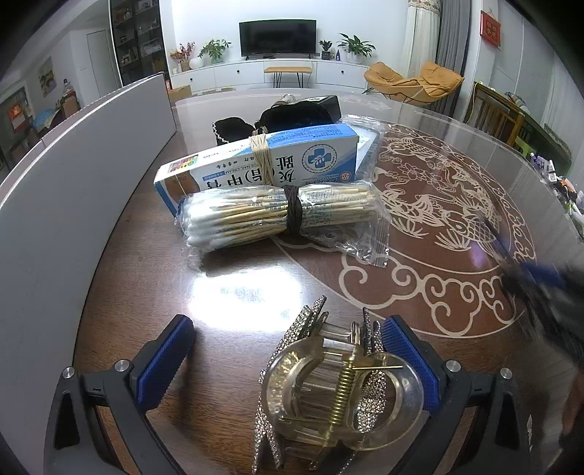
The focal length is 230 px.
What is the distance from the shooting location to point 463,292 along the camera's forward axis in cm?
12.4

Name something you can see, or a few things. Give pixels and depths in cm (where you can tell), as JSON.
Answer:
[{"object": "clear hair clip", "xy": [339, 394]}, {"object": "blue-and-white box", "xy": [292, 153], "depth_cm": 13.7}]

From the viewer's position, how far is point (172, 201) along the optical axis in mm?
143

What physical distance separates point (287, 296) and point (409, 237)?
4.09 inches

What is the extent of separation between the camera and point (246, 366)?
0.342 feet

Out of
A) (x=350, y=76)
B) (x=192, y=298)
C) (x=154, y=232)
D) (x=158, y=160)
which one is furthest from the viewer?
(x=350, y=76)

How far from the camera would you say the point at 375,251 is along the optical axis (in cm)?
14.6

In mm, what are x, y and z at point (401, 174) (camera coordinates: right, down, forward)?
(121, -84, 205)

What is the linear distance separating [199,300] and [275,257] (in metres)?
0.055

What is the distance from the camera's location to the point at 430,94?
129.1cm

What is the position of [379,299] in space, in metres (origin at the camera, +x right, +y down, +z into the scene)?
(0.056, 0.028, 0.126)

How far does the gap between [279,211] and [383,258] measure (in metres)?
0.076

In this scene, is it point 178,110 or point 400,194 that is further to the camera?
point 178,110

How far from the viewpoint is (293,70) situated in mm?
1789

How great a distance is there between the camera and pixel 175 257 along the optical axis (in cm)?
14.4

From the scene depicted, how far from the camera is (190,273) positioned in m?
0.137

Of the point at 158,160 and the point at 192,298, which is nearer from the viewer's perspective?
the point at 192,298

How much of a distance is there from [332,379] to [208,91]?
124.89 inches
